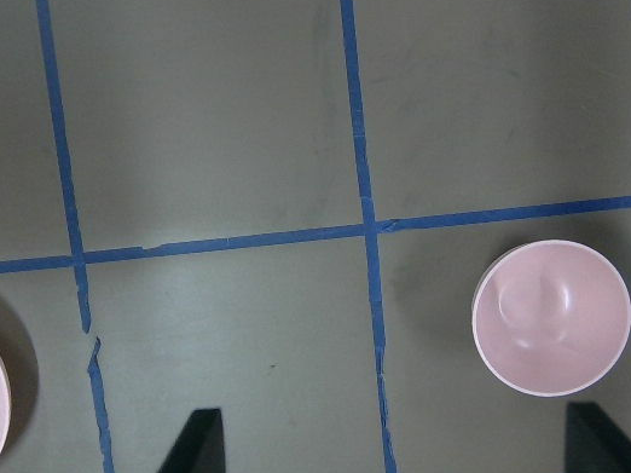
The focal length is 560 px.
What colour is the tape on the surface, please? Blue
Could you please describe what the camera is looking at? The camera is looking down at a plain grey surface marked with strips of tape that cross each other. A round, bowl-like object sits towards the right, and part of another round object shows at the left edge. Two dark, blurry shapes, probably the gripper's fingers, are visible along the bottom.
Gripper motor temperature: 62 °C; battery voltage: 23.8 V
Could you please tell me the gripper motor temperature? The gripper motor temperature is 62 °C.
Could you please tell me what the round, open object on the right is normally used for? Holding food or small items
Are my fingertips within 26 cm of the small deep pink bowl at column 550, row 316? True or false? false
